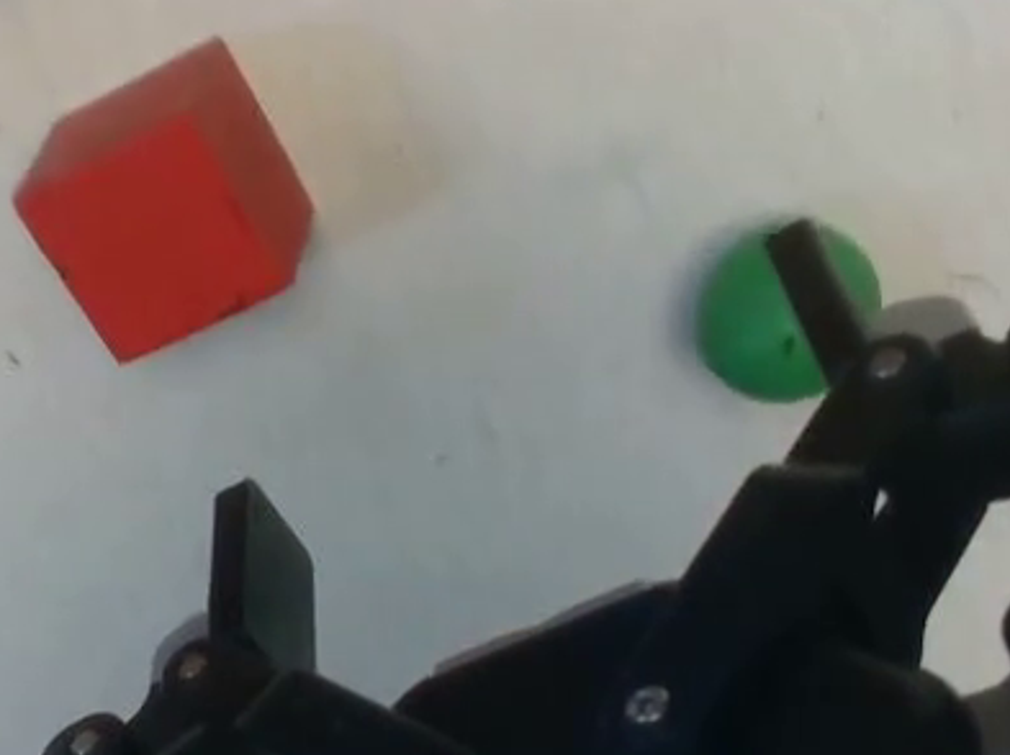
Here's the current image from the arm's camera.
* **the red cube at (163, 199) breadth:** 6.6 cm
